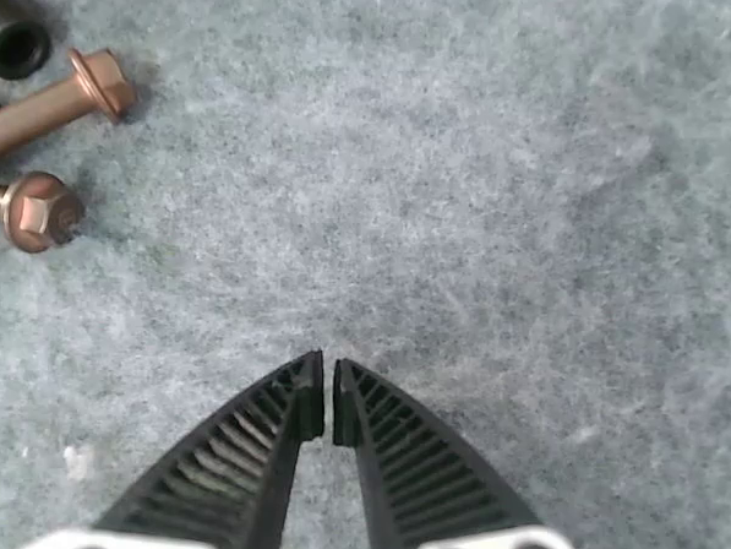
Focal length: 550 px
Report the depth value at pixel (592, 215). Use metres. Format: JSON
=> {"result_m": 0.143}
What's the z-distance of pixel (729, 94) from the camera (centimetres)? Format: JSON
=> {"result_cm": 14.4}
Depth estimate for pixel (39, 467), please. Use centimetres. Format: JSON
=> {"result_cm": 14.1}
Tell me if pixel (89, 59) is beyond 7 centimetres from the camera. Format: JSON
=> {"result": true}
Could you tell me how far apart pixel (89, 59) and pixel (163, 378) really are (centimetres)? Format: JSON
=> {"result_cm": 8.3}
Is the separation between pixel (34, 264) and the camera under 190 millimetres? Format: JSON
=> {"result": true}
